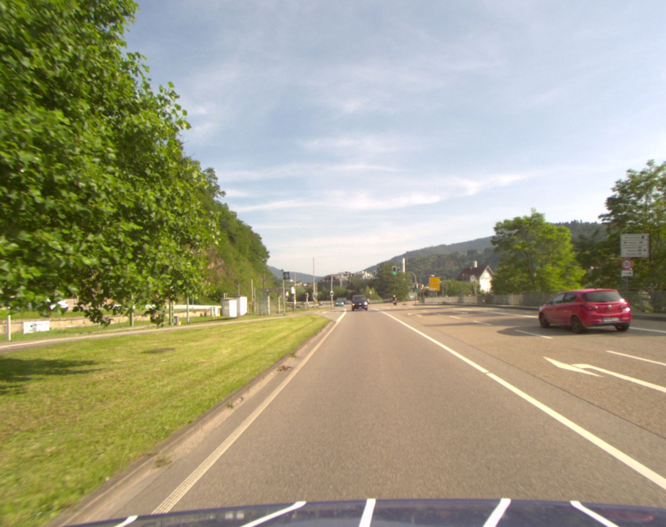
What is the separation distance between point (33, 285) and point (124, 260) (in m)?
1.62

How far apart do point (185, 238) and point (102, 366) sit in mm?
5107

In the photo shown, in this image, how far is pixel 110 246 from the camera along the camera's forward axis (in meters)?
6.73

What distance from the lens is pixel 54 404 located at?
710cm

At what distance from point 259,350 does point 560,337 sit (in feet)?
32.7

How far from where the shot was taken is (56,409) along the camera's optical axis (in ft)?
22.4

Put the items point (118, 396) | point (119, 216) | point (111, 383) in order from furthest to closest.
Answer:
point (111, 383)
point (118, 396)
point (119, 216)

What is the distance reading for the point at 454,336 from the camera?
47.3 feet

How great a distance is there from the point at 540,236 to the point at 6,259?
149 feet

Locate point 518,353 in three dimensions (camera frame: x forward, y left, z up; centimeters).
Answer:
(997, -499, -239)

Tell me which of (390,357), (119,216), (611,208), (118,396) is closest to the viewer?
(119,216)

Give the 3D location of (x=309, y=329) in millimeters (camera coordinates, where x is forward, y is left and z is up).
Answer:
(19733, 1042, -3370)

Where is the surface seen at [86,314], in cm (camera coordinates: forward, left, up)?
(1041, 599, -132)

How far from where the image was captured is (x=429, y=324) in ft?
69.0

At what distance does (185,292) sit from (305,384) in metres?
3.83

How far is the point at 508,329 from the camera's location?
16101mm

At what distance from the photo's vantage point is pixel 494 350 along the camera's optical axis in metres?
10.5

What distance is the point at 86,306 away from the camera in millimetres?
10425

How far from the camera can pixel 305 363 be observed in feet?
34.4

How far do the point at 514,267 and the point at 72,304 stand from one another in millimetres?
44238

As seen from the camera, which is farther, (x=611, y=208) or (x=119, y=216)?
(x=611, y=208)

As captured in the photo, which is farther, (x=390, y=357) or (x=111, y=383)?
(x=390, y=357)

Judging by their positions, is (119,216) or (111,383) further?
(111,383)
